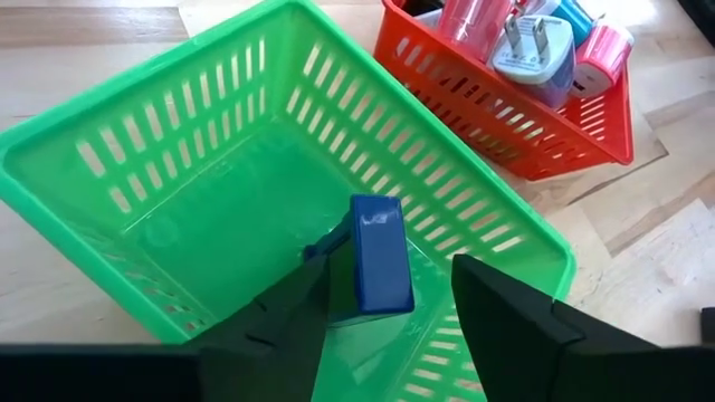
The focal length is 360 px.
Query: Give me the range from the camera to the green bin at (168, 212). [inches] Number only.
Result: 5.5
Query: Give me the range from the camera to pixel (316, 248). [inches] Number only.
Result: 5.5
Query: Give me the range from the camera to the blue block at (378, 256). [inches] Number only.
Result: 4.0
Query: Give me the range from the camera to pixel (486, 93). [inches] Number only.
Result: 7.1
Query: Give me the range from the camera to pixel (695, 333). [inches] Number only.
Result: 9.5
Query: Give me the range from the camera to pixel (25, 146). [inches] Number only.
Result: 3.3
